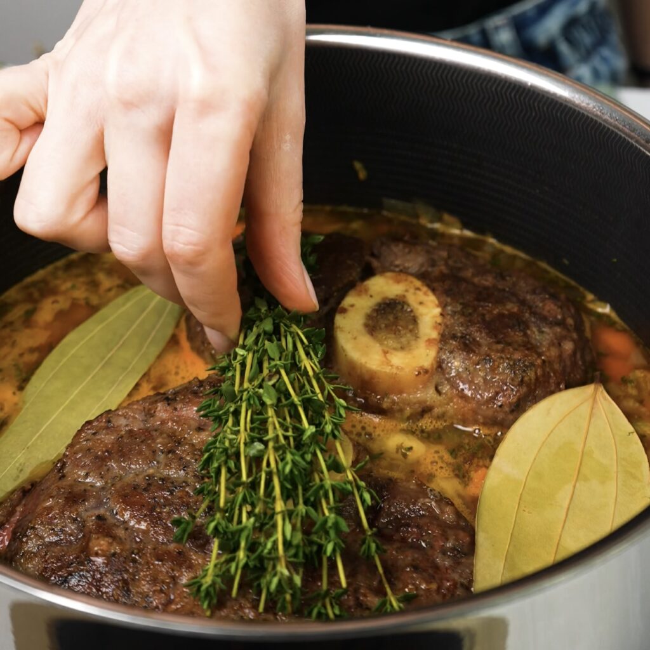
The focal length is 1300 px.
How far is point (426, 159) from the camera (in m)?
0.532
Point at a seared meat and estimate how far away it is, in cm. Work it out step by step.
Pixel: (477, 331)
Edges: (317, 272), (587, 379)
Apparent size = √((587 - 317)² + (379 - 272)²) = 290 px
Real size ≈ 10.5 cm
Distance from the camera = focal length × real size / apparent size = 1300 × 10.5 / 290 = 47.1 cm
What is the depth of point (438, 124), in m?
0.517
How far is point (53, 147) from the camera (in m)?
0.397
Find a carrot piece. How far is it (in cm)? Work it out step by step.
Pixel: (613, 342)
Edges: (592, 334), (635, 349)
Apparent size = √((635 - 592)² + (349 - 334)²) = 46 px
Real size ≈ 1.7 cm
Distance from the camera = focal length × real size / apparent size = 1300 × 1.7 / 46 = 48.0 cm
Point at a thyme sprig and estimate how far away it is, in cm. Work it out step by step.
Pixel: (279, 471)
Edges: (287, 612), (308, 240)
Apparent size = √((308 - 287)² + (612 - 240)²) = 373 px
Real size ≈ 10.7 cm
Distance from the camera = focal length × real size / apparent size = 1300 × 10.7 / 373 = 37.3 cm
